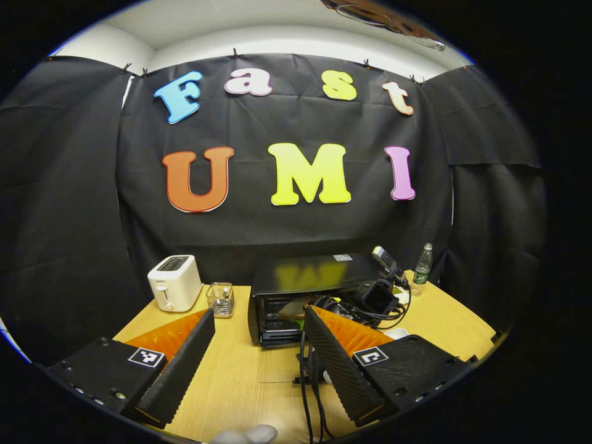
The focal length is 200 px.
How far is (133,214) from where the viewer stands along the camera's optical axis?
2.042ft

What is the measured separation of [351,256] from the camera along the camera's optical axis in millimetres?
542

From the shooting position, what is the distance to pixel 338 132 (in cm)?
75.6

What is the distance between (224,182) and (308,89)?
0.62 metres

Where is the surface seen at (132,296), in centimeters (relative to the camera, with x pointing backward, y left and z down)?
(-58.0, 70.1, 38.1)

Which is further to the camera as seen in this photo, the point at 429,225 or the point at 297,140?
the point at 429,225

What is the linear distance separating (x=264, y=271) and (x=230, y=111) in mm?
712

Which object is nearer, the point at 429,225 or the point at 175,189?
the point at 175,189

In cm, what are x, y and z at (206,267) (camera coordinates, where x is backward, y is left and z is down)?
(-70.5, 34.9, 20.9)

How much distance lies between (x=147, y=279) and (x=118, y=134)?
0.79 metres

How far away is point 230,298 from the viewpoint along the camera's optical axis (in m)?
0.51

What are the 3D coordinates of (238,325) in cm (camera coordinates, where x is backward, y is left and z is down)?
(-45.2, 14.5, 32.2)

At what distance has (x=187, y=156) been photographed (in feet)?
2.12

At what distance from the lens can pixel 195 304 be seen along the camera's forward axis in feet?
1.69

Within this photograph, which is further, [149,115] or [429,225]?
[429,225]

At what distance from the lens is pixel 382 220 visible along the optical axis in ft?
2.63

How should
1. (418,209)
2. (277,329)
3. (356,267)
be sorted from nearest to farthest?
(277,329) → (356,267) → (418,209)

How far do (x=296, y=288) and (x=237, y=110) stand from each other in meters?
0.78

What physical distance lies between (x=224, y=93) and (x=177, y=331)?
0.93 meters

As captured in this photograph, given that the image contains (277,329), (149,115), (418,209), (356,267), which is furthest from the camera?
(418,209)

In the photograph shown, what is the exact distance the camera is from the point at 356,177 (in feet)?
2.57

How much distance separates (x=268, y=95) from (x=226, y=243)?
0.73m

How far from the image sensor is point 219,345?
36.1 centimetres
